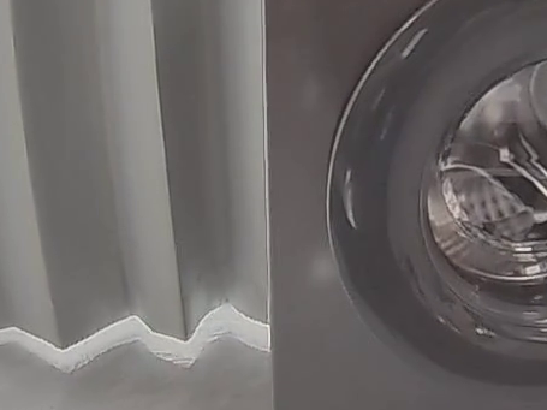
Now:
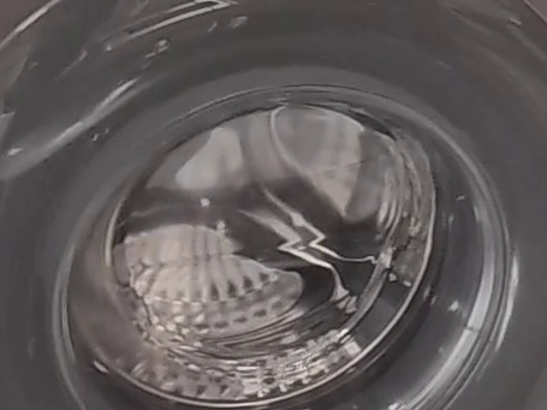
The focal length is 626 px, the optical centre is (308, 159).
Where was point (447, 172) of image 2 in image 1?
out of view
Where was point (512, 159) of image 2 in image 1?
out of view
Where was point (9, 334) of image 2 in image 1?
[397, 178]
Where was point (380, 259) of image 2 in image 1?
out of view
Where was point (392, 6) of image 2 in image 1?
out of view
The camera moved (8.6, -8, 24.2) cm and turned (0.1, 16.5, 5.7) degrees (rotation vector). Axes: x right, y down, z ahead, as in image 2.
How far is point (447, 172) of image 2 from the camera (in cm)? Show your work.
In image 1: out of view, so can't triangulate
Depth by eye ≈ 41.2 cm
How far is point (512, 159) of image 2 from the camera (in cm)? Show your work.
In image 1: out of view, so can't triangulate
Depth by eye ≈ 39.5 cm
